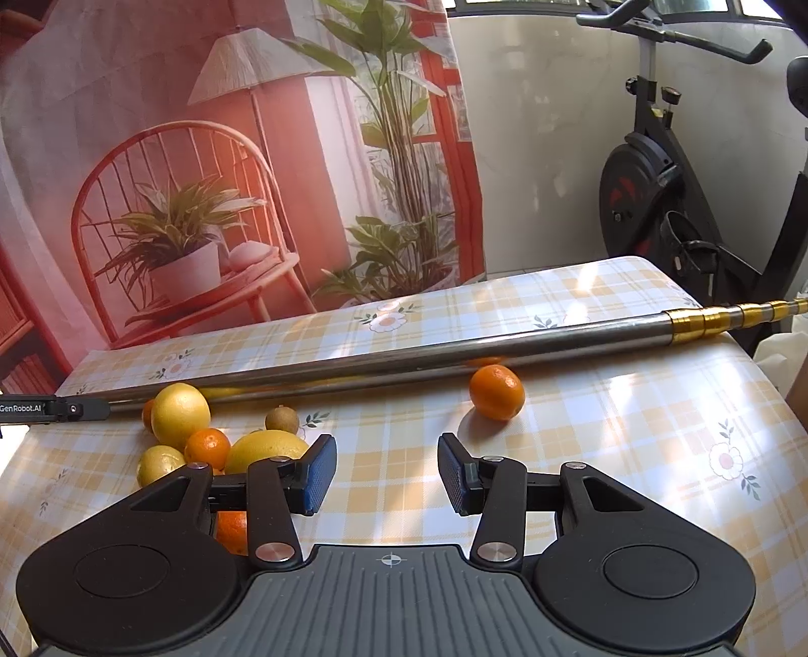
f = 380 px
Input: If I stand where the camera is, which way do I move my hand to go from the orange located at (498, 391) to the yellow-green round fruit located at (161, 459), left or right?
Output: Left
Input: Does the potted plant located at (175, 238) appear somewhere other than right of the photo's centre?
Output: Yes
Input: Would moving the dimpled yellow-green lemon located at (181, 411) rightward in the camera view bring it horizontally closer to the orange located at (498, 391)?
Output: Yes
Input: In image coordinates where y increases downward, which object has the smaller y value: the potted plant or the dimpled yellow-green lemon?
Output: The potted plant
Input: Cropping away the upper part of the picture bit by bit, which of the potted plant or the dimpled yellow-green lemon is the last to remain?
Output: The dimpled yellow-green lemon
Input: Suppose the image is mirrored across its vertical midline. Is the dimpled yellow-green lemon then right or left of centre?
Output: Right
